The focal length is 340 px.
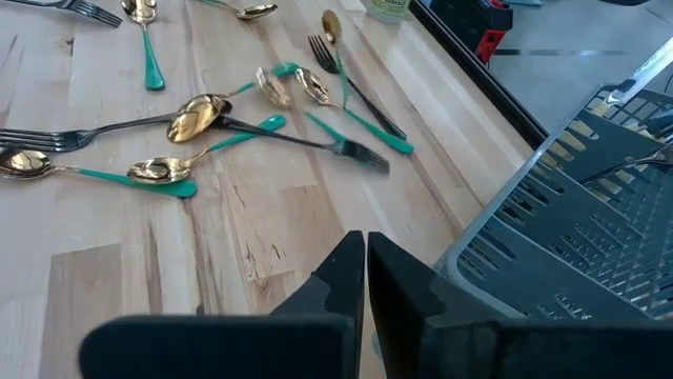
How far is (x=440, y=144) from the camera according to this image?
0.431m

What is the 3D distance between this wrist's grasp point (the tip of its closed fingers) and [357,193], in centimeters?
24.3

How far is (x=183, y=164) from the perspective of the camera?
0.320 meters

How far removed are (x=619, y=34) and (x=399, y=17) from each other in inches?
139.89

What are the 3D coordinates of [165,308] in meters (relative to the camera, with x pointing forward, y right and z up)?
(0.245, -0.122, -0.087)

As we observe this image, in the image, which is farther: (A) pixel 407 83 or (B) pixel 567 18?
(B) pixel 567 18

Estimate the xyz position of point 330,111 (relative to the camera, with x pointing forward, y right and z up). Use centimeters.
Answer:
(42.2, -0.5, 9.4)

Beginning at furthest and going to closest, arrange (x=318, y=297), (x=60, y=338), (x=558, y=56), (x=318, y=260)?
(x=558, y=56) > (x=318, y=260) > (x=60, y=338) > (x=318, y=297)

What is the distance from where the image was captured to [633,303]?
17.0cm

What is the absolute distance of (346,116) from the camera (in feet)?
1.388

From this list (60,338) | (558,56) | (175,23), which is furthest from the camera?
(558,56)

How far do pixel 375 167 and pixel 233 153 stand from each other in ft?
0.500

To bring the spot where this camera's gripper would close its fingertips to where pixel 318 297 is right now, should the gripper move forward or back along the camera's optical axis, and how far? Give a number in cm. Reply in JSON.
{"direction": "back", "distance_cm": 4.5}

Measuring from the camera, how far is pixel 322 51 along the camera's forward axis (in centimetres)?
49.7

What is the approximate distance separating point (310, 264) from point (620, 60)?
3441 millimetres

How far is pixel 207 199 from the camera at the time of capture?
1.010ft

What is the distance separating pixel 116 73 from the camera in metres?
0.378

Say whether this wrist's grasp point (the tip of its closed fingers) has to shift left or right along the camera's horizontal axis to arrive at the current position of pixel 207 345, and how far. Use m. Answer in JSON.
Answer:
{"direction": "left", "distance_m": 0.023}

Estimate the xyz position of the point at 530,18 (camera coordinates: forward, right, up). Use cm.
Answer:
(279.5, 161.3, 139.5)

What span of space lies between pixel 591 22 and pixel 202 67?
12.546ft

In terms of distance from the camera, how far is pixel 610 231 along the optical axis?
0.811 ft

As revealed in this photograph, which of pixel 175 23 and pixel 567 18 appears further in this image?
pixel 567 18

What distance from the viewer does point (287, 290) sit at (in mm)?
273

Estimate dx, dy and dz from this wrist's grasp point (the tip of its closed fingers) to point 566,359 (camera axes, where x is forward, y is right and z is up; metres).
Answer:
(-0.074, 0.013, 0.001)

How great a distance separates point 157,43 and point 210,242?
0.294m

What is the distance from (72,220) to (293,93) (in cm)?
26.6

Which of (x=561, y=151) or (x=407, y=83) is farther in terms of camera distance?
(x=407, y=83)
